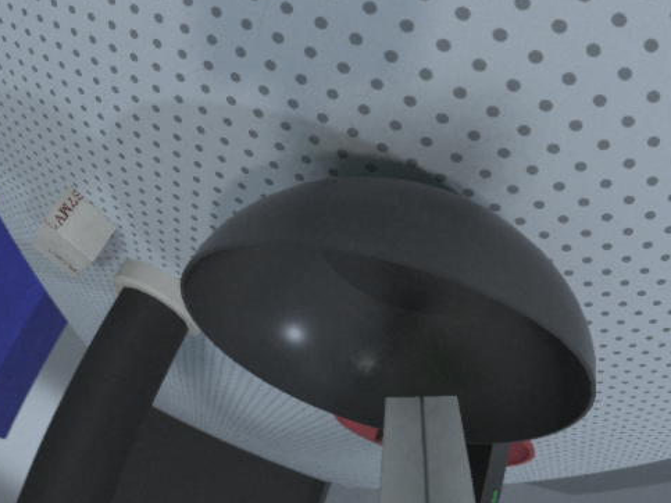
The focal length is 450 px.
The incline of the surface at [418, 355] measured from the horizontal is 49°.
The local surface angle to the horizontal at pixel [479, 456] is 90°.
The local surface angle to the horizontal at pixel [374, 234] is 87°.
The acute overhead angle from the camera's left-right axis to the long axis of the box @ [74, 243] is 44°.
